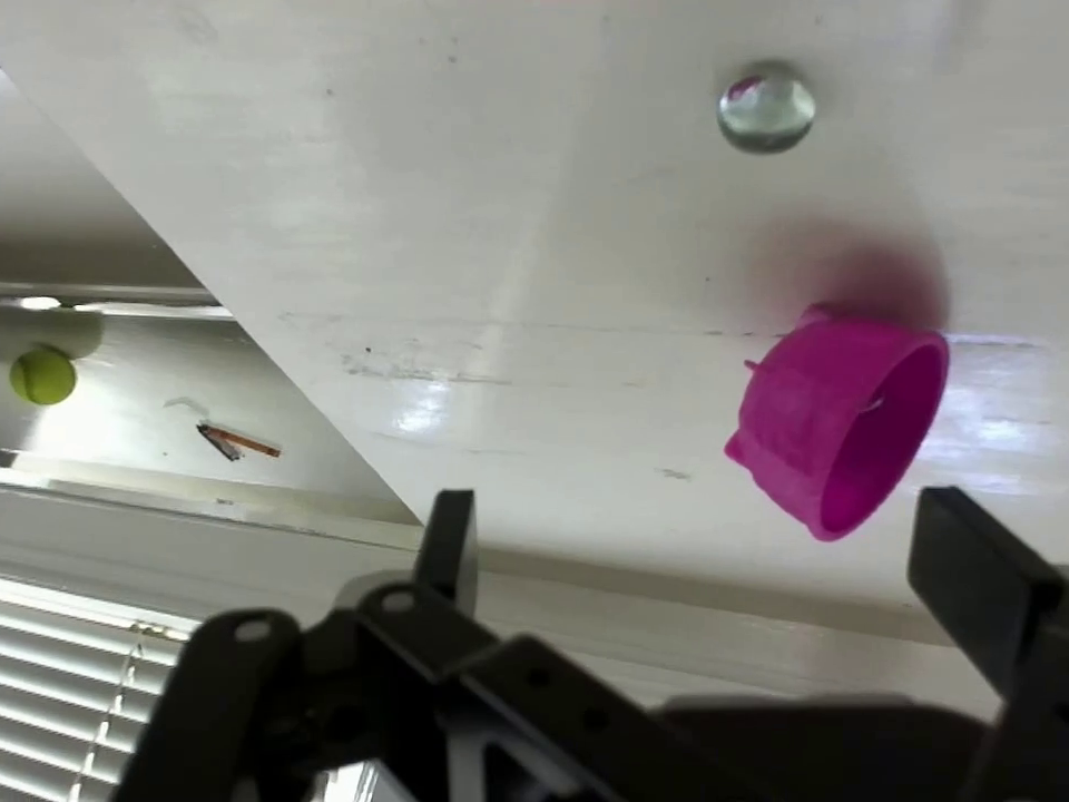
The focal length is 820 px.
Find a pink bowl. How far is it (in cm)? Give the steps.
Location: (849, 377)
Opposite edges: (805, 523), (861, 319)
Apparent size = √((861 − 805)² + (523 − 319)²) = 212 px
Real size ≈ 5.2 cm
Distance from the camera = focal length × real size / apparent size = 820 × 5.2 / 212 = 20.1 cm
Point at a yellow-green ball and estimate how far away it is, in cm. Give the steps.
Location: (42, 371)
Opposite edges: (30, 351), (55, 402)
Apparent size = √((55 − 30)² + (402 − 351)²) = 57 px
Real size ≈ 5.8 cm
Distance from the camera = focal length × real size / apparent size = 820 × 5.8 / 57 = 83.4 cm
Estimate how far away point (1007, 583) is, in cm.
12.8
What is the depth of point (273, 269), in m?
0.270
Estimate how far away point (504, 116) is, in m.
0.185
